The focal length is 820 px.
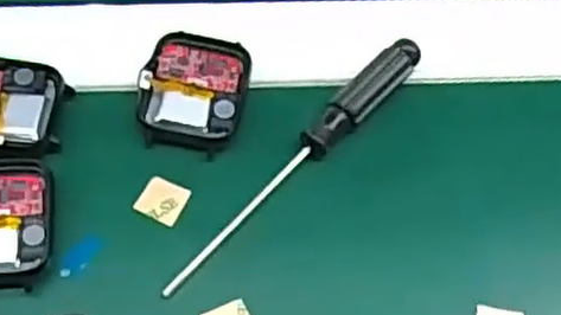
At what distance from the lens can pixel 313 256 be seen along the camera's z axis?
281 mm

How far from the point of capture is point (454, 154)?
30.7 cm

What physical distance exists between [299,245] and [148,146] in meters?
0.065

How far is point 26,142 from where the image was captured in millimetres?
283

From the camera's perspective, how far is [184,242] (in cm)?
28.0

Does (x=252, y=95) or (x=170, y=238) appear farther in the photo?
(x=252, y=95)

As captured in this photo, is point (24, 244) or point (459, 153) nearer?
point (24, 244)

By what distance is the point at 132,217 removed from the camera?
0.281 meters

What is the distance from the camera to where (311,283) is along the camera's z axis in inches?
10.88

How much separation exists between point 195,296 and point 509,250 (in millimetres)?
111

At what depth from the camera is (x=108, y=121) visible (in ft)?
0.974

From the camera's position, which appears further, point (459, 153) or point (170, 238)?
point (459, 153)

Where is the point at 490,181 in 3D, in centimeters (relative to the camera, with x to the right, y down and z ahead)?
(7.6, 0.9, 30.6)

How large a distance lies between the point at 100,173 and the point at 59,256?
0.035 metres

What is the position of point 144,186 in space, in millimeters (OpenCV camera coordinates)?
(-48, 10, 288)

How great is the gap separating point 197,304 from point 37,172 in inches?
2.82

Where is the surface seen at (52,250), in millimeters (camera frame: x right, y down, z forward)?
(-75, 31, 267)

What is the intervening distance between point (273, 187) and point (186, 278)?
0.150 ft

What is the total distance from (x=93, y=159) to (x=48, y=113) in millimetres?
24

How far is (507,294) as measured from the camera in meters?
0.284

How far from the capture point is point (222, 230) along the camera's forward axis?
28.3 cm
